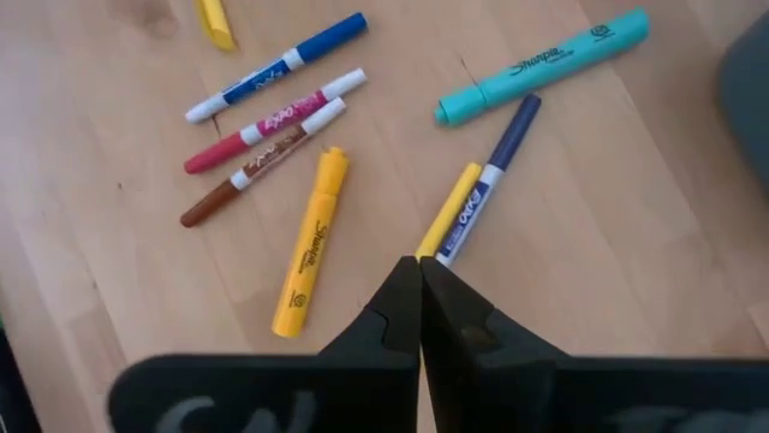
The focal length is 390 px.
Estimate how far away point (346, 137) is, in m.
0.251
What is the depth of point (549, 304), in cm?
22.8
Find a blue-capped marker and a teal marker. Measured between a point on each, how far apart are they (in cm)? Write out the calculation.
Blue-capped marker: at (319, 46), depth ~ 24.6 cm
Teal marker: at (613, 36), depth ~ 20.8 cm
Gap in the image plane ~ 16.6 cm
Depth gap = 24.6 - 20.8 = 3.8 cm
Total distance = sqrt(gap in the image plane**2 + depth gap**2) = sqrt(16.6**2 + 3.8**2) = 17.0 cm
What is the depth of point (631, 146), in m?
0.222
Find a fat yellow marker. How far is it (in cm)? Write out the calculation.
Pixel: (332, 166)
Opposite edges: (284, 335), (338, 148)
Apparent size = sqrt((338 - 284)**2 + (335 - 148)**2) = 195 px
True size ~ 12.0 cm
Depth = focal length * true size / apparent size = 390 * 12.0 / 195 = 24.0 cm
